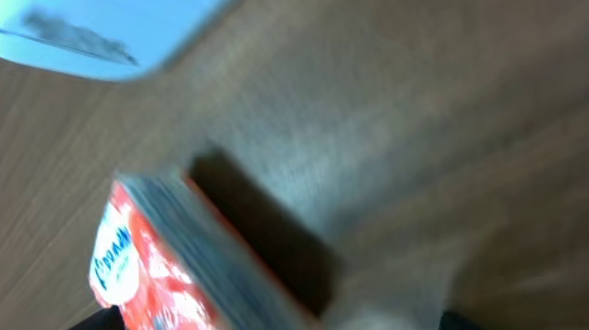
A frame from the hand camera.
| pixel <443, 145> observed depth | 0.10m. |
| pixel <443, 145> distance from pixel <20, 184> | 0.22m. |
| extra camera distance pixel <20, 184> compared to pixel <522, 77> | 0.13m. |
